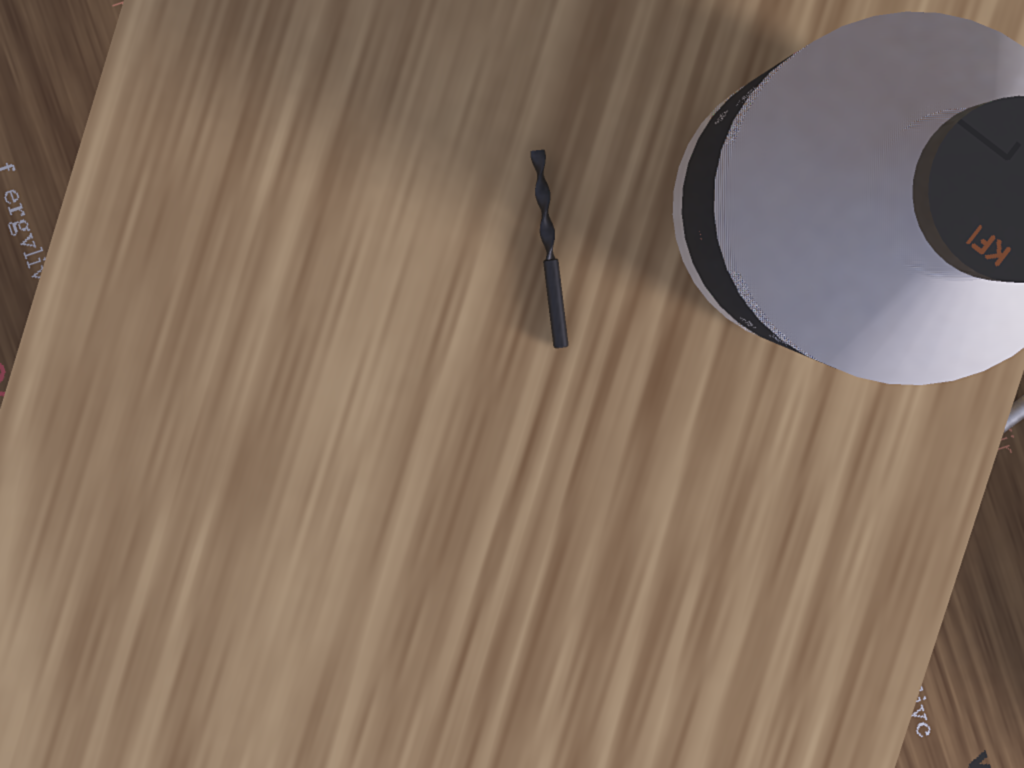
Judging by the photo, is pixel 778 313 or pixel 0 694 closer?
pixel 778 313

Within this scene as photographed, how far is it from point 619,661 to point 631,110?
152 mm

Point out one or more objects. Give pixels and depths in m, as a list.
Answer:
- bottle (869,200): 0.486 m

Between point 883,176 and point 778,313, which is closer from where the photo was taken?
point 883,176

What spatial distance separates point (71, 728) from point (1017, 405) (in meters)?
0.46

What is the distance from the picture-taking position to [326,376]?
72.6 cm

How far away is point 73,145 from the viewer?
1053mm

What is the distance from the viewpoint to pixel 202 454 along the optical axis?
0.73 metres

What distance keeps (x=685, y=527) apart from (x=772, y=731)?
0.06 m

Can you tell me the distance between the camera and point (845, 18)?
0.72 meters

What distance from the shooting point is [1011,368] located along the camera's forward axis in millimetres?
726

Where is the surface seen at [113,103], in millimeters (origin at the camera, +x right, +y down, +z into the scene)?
(-109, -77, 722)

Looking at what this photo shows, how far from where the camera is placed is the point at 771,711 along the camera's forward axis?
0.73m

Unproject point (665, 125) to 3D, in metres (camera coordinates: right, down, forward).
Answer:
(0.042, -0.071, 0.722)

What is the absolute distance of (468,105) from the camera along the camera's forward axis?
2.368 ft

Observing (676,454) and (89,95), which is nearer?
(676,454)

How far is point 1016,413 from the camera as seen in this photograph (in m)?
1.05

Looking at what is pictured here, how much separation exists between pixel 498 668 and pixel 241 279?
0.13 meters
